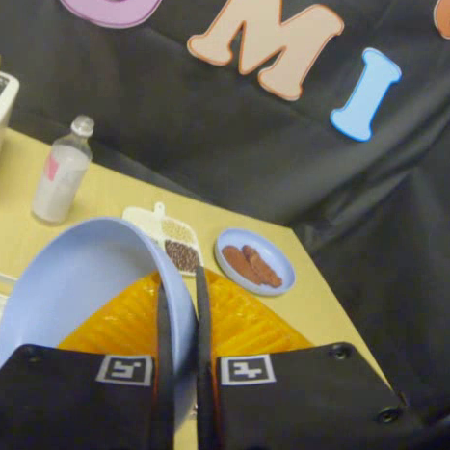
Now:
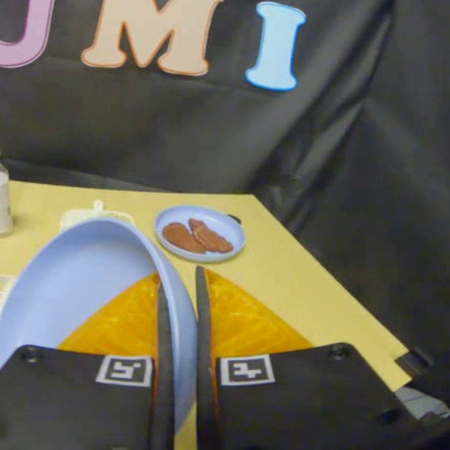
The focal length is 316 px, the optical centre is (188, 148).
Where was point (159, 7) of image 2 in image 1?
[282, 19]
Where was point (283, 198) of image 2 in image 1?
[314, 239]
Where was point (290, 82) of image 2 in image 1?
[365, 134]
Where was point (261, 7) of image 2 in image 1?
[367, 52]
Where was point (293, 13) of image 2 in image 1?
[391, 69]
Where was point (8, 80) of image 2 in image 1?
[90, 38]
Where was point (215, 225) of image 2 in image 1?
[267, 258]
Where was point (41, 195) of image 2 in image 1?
[99, 180]
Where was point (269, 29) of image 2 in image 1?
[366, 76]
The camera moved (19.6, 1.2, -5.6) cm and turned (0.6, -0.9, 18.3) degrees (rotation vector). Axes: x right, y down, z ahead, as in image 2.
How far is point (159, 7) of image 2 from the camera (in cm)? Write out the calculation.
Same point in image 1: (282, 19)
Lens distortion: too large to triangulate
Depth ≈ 76.1 cm
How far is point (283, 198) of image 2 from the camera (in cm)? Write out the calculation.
Same point in image 1: (314, 239)
Lens distortion: too large to triangulate
Depth ≈ 100.4 cm
